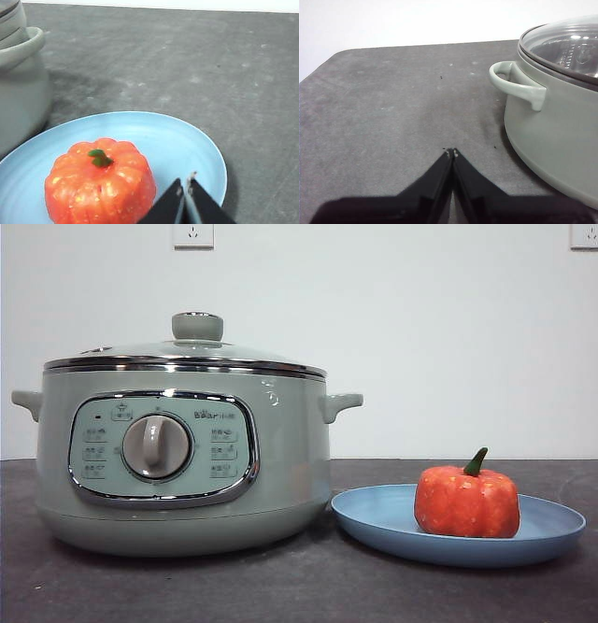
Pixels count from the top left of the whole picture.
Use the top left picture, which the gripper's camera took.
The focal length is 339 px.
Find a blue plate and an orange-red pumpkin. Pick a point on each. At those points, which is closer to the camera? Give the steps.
Blue plate: pixel (172, 138), depth: about 34.1 cm
Orange-red pumpkin: pixel (99, 190), depth: about 22.6 cm
Compare the depths: 22.6 < 34.1
Closer to the camera: orange-red pumpkin
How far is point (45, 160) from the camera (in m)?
0.323
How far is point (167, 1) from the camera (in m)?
0.776
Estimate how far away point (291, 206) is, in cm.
27.8
